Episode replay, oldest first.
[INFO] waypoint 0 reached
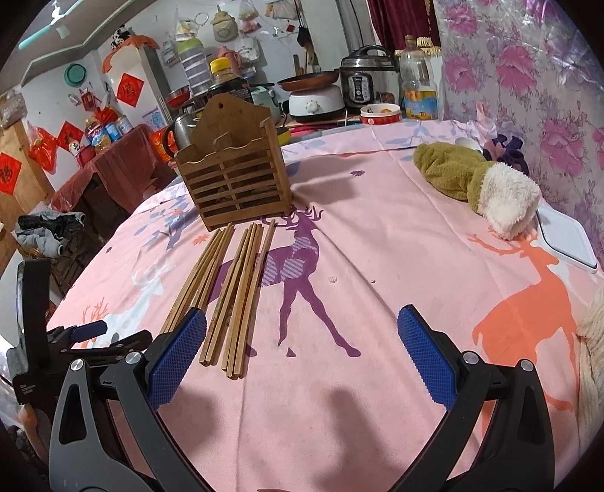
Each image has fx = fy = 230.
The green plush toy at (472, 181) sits 22.2 centimetres from the camera.
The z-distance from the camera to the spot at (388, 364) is 14.2 centimetres.
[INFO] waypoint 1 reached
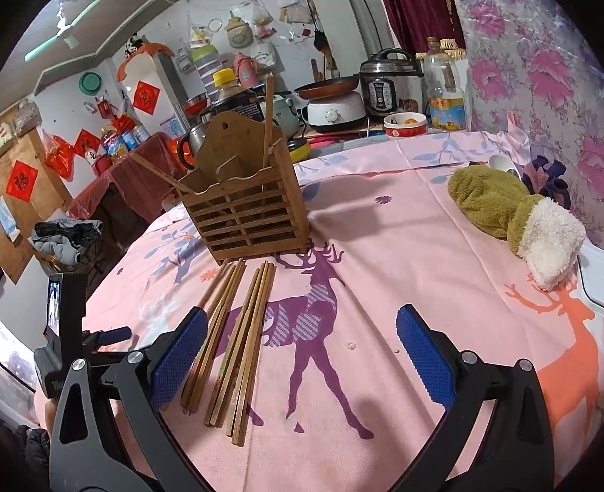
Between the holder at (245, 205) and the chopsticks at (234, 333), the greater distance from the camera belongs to the holder.
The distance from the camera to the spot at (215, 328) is 22.9 centimetres.
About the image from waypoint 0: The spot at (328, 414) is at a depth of 12.5 centimetres.
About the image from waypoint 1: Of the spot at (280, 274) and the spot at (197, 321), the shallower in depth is the spot at (197, 321).
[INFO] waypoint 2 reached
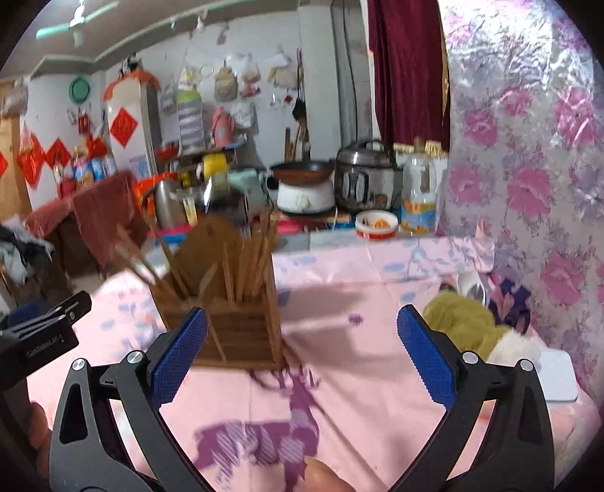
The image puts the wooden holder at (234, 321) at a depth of 24.2 centimetres.
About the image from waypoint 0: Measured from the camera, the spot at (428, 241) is 22.2 centimetres away.
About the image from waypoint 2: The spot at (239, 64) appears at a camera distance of 176.6 centimetres.
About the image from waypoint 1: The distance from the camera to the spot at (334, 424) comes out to 12.8 centimetres.
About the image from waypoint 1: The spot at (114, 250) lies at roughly 170.5 centimetres from the camera.
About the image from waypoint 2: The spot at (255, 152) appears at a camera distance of 222.5 centimetres.
